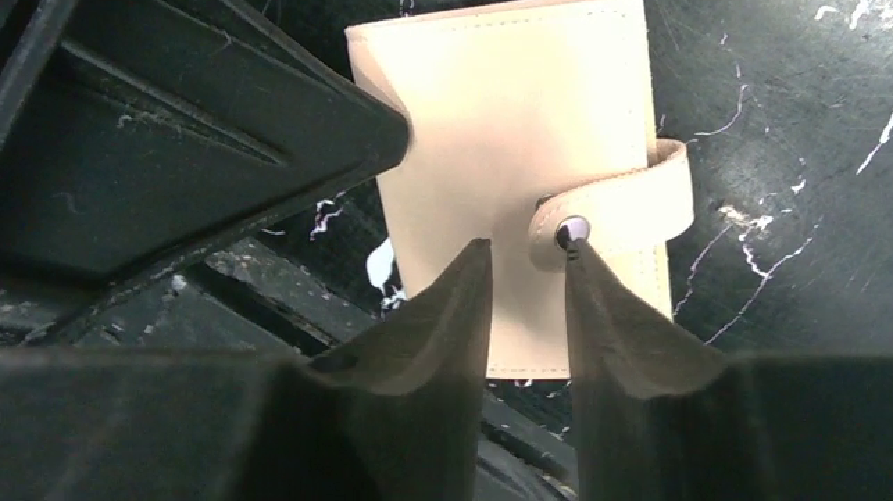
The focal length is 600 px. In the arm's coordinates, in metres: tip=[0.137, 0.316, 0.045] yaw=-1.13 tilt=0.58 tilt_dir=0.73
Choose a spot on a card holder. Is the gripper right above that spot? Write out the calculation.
Card holder: pixel (514, 78)
Where the gripper would land: (532, 237)
Offset right in the picture ≈ -0.005 m
Offset up in the picture ≈ 0.041 m
Picture right, in the arm's axes = (cos(yaw), sin(yaw)) = (cos(-1.13), sin(-1.13)) = (0.427, -0.904)
Picture up, in the arm's axes = (-sin(yaw), cos(yaw)) = (0.904, 0.427)
Move = offset right × picture right + offset up × picture up = -0.005 × (0.427, -0.904) + 0.041 × (0.904, 0.427) = (0.035, 0.022) m
New position = tip + move = (0.137, 0.316) + (0.035, 0.022) = (0.172, 0.338) m
Length of the move = √(0.035² + 0.022²) = 0.041 m
Lined up (within 0.02 m)? 0.041 ≥ 0.02, so no
